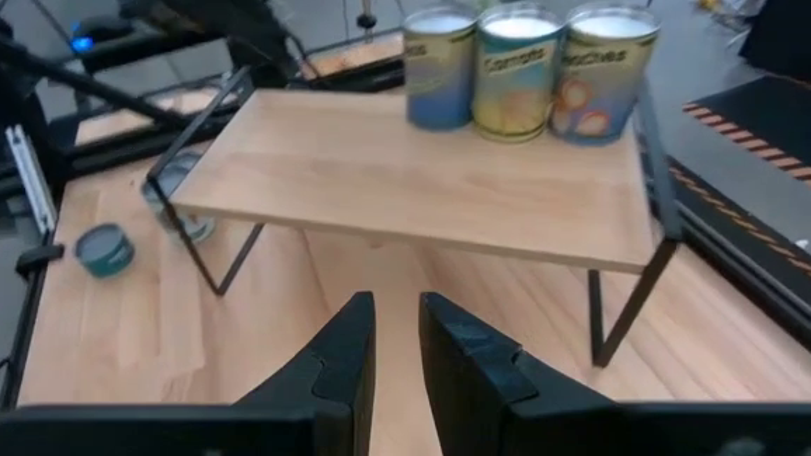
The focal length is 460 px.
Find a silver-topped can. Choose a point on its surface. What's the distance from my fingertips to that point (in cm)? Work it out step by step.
Where the fingertips would meet: pixel (402, 307), depth ≈ 10.9 cm
Silver-topped can: pixel (438, 28), depth ≈ 37.4 cm
Ahead = object depth − fingertip depth = 37.4 − 10.9 = 26.5 cm
Right of the fingertips ≈ 5.5 cm
Down from the fingertips ≈ -18.5 cm
Straight-line distance = √(ahead² + right² + down²) = √(26.5² + 5.5² + (-18.5)²) = 32.8 cm
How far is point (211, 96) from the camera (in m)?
0.833
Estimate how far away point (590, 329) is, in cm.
43.6
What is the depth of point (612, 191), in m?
0.357
